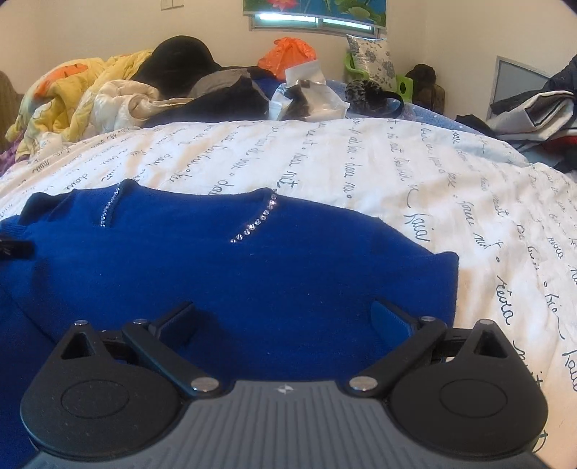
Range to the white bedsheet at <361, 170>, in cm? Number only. 30.5
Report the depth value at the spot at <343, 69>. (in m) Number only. 1.901
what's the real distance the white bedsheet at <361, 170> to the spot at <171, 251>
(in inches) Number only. 9.1
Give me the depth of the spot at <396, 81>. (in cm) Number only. 187.8
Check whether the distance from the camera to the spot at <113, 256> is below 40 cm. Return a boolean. true
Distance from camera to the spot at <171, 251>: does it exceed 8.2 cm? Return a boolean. true
